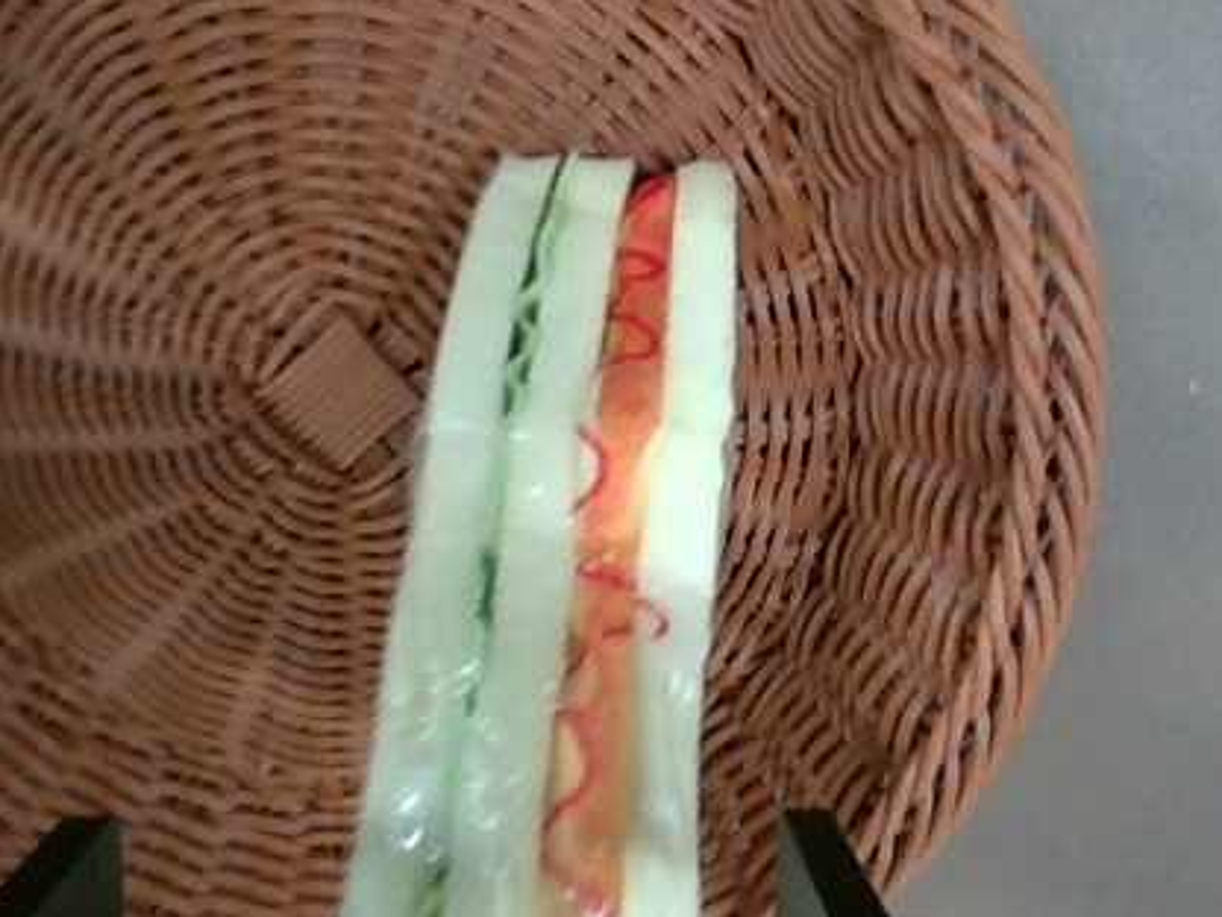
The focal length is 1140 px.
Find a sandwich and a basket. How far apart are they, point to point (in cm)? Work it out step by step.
Sandwich: pixel (547, 630), depth ~ 16.8 cm
Basket: pixel (48, 245), depth ~ 24.6 cm
Offset in the image plane ~ 13.1 cm
Depth offset = 24.6 - 16.8 = 7.8 cm
Straight-line distance = sqrt(offset in the image plane**2 + depth offset**2) = sqrt(13.1**2 + 7.8**2) = 15.2 cm
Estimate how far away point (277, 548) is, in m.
0.261
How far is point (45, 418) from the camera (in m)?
0.258
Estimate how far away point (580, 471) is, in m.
0.177
